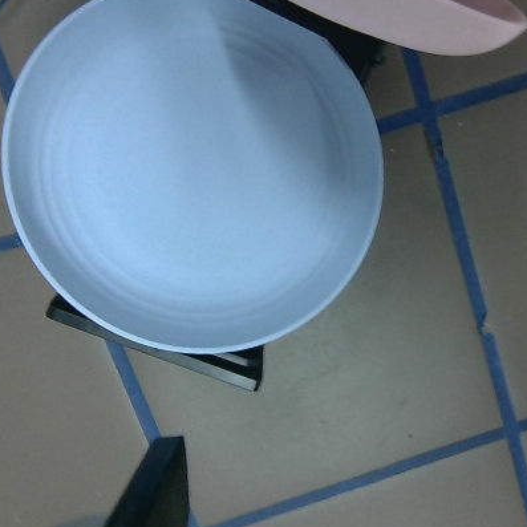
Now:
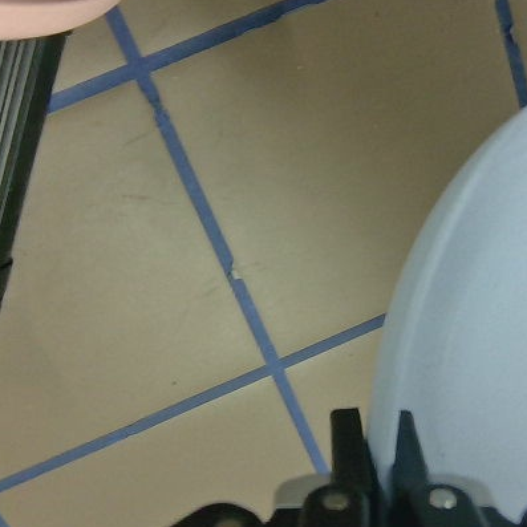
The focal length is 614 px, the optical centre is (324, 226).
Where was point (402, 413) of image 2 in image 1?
on the gripper
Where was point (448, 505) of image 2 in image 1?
on the gripper
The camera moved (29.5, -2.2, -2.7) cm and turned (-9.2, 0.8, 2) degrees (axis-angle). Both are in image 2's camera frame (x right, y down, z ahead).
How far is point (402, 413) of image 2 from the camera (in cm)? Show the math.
Match in image 1: it moves with the camera, so can't triangulate
Depth ≈ 15.5 cm
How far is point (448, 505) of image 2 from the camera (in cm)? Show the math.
Match in image 1: it moves with the camera, so can't triangulate
Depth ≈ 10.9 cm
